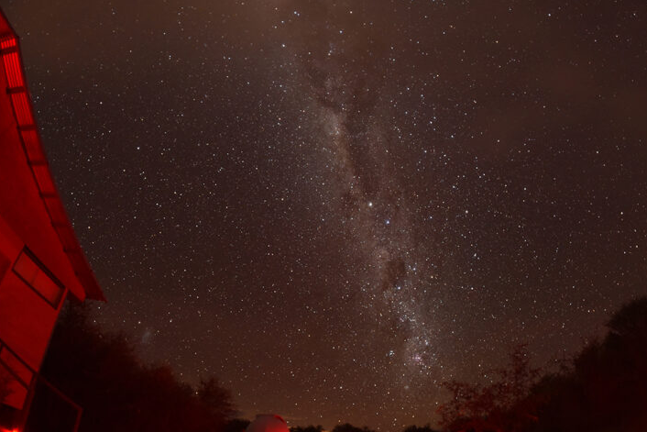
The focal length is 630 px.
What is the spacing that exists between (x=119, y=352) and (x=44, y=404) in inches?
170

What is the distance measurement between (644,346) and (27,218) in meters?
15.2

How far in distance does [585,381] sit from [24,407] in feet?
51.3

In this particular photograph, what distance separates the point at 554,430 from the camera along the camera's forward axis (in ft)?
61.9

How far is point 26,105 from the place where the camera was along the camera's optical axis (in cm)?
1135

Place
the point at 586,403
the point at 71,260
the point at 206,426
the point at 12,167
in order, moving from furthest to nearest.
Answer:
1. the point at 206,426
2. the point at 586,403
3. the point at 71,260
4. the point at 12,167

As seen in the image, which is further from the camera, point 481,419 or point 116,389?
point 116,389

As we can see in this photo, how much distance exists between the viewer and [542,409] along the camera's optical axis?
56.2ft

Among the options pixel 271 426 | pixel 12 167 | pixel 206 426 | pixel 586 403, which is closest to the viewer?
pixel 12 167

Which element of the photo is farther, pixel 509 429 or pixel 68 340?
pixel 68 340

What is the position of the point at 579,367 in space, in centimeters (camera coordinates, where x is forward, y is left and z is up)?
(2029, -831, -489)

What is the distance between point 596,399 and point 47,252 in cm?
1464

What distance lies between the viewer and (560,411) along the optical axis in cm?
1953

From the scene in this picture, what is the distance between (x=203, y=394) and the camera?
99.8ft

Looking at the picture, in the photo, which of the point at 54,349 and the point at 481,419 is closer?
the point at 481,419

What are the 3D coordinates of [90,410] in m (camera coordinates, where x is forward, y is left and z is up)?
(19.14, 6.90, -5.75)

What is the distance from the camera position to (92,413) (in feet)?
62.9

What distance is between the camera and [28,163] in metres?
12.2

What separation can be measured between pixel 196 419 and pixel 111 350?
589cm

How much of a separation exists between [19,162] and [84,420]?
32.4 feet

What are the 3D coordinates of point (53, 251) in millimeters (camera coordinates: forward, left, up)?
(13899, 5844, -763)

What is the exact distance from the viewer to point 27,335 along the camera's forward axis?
43.2 ft

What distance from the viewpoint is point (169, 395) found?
23324 mm
